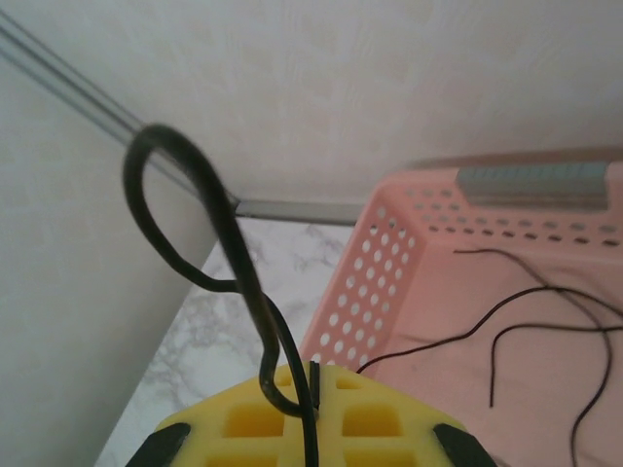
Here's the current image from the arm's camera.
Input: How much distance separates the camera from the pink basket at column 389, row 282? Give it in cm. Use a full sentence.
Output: The pink basket at column 389, row 282 sits 30.4 centimetres from the camera.
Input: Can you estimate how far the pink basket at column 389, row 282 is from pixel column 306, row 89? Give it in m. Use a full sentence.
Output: distance from pixel column 306, row 89 to the pink basket at column 389, row 282 is roughly 0.163 metres
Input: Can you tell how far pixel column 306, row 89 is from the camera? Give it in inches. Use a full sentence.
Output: The camera is separated from pixel column 306, row 89 by 11.4 inches.
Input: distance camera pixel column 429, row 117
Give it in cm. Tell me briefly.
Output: Pixel column 429, row 117 sits 26.0 centimetres from the camera.
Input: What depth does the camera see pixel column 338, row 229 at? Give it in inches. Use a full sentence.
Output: From where the picture was taken, pixel column 338, row 229 is about 16.5 inches away.
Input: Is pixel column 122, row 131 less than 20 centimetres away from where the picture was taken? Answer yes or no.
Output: No
